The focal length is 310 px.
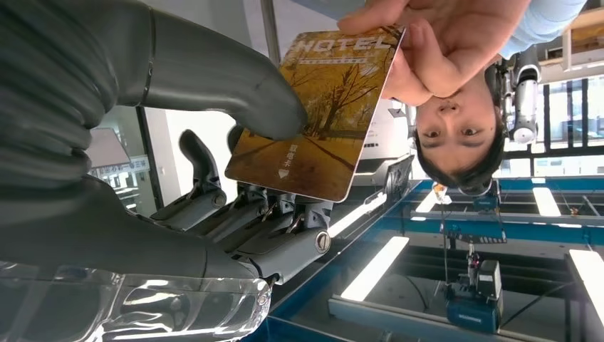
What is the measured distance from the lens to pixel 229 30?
1.31m

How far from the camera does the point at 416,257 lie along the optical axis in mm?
3047

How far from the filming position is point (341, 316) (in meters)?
2.40

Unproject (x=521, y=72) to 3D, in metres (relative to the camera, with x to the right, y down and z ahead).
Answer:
(0.933, -0.435, 1.288)

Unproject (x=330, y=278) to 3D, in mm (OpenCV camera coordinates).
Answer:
(284, 1003, 2949)

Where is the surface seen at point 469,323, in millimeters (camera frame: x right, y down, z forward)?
(950, 841, 1721)

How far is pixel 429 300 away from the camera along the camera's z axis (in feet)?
8.74

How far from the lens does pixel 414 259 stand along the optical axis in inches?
119.20

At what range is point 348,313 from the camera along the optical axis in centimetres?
236.0

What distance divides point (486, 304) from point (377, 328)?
82.3 centimetres

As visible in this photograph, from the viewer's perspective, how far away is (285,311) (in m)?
2.40

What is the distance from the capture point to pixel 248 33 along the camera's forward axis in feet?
4.50

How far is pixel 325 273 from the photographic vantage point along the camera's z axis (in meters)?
2.87
